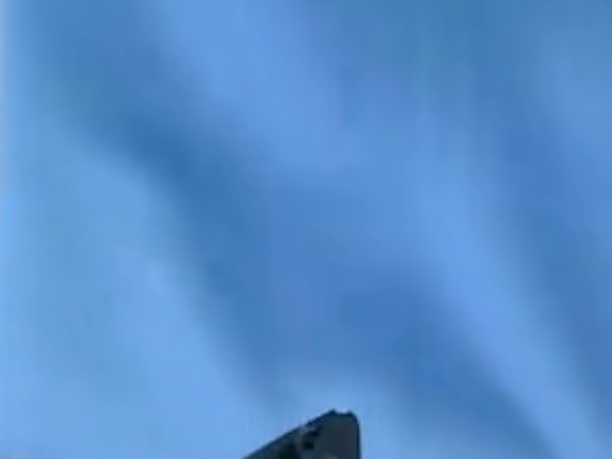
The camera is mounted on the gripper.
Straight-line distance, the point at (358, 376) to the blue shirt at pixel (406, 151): 5.2cm.
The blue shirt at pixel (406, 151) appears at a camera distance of 18.4cm.
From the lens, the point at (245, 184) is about 19.2cm away.
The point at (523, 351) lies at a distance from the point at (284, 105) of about 7.2cm.
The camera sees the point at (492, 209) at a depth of 18.4cm.
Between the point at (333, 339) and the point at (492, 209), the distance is 4.5cm.
